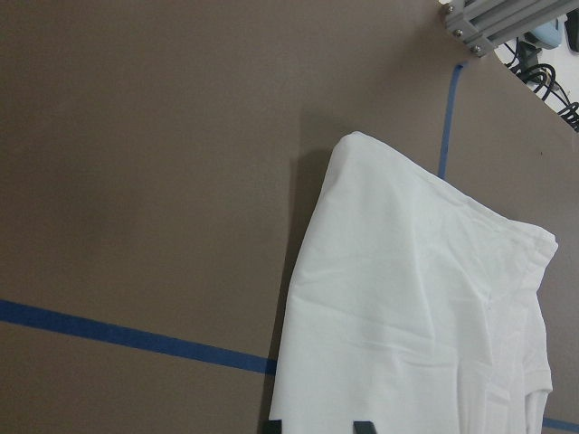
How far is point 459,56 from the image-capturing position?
0.47m

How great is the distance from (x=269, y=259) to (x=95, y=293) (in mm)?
115

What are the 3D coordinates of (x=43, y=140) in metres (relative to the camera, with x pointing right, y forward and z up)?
(-0.136, 0.232, 0.044)

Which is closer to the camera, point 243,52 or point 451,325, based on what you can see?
point 243,52

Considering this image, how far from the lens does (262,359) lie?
0.29 metres

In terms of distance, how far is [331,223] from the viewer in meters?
0.34

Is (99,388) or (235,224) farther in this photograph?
(235,224)

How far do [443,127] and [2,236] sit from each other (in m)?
0.39

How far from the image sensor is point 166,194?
26.6 centimetres

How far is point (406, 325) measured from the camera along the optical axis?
1.196 feet

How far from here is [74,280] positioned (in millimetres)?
231

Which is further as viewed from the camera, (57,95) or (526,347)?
(526,347)

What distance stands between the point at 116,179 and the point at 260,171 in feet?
0.33

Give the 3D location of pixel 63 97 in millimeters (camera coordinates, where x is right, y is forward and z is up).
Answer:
(-130, 241, 70)

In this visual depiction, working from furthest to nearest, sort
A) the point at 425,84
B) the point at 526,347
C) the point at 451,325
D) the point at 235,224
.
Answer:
the point at 526,347 → the point at 425,84 → the point at 451,325 → the point at 235,224

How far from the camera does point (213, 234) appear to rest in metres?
0.28

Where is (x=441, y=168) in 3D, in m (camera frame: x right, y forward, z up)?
(0.153, 0.426, 0.051)

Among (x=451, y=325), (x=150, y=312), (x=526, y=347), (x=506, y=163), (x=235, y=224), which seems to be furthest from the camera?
(x=506, y=163)

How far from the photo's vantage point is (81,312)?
23.1 centimetres

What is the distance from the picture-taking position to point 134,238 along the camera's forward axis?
25.2cm

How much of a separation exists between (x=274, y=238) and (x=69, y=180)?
0.14 m

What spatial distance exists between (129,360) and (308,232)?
151mm

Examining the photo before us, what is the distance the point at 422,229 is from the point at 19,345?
0.32 meters
